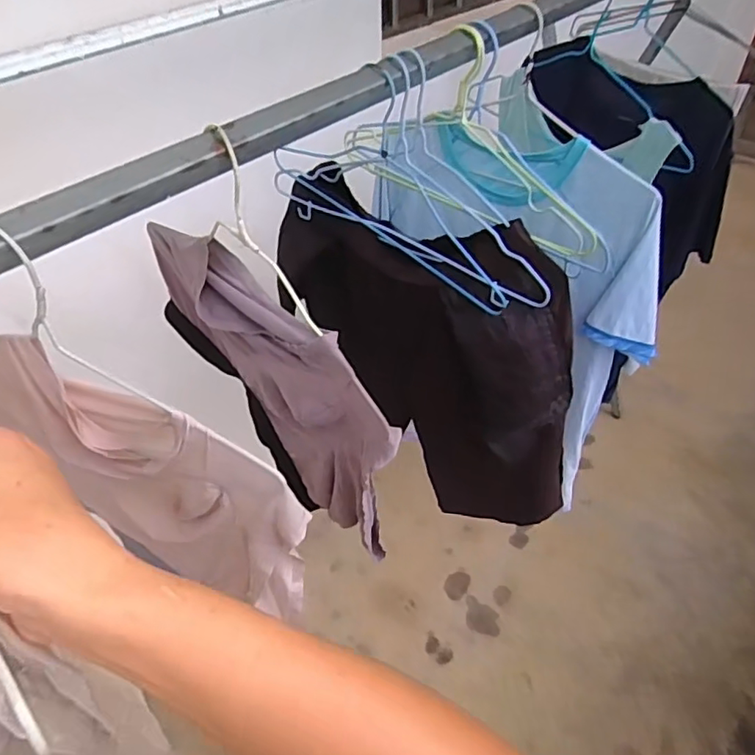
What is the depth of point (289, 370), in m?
0.630
